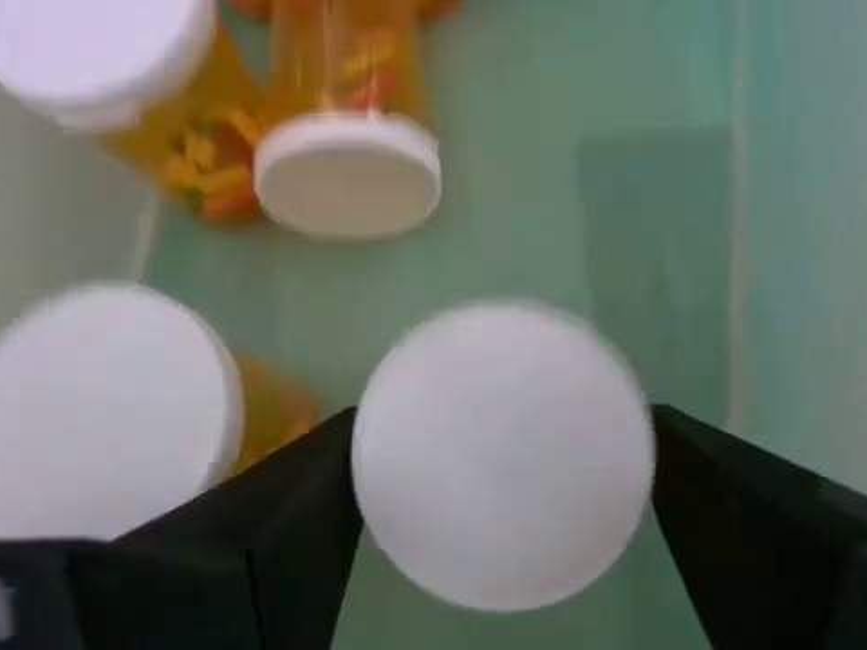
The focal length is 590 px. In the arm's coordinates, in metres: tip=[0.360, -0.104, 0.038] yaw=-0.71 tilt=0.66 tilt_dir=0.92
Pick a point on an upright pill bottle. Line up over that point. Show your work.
Upright pill bottle: at (504, 450)
Spot straight below the gripper: (512, 433)
Offset right in the picture ≈ -0.003 m
Offset up in the picture ≈ -0.006 m
Picture right, in the arm's axes = (cos(yaw), sin(yaw)) = (cos(-0.71), sin(-0.71)) = (0.758, -0.652)
Picture up, in the arm's axes = (-sin(yaw), cos(yaw)) = (0.652, 0.758)
Move = offset right * picture right + offset up * picture up = -0.003 * (0.758, -0.652) + (-0.006) * (0.652, 0.758) = (-0.006, -0.003) m
Target = tip + move = (0.360, -0.104) + (-0.006, -0.003) = (0.354, -0.107) m
Distance to move = sqrt((-0.006)^2 + (-0.003)^2) = 0.007 m
Lined up before the move (within 0.02 m)? 0.007 < 0.02, so yes
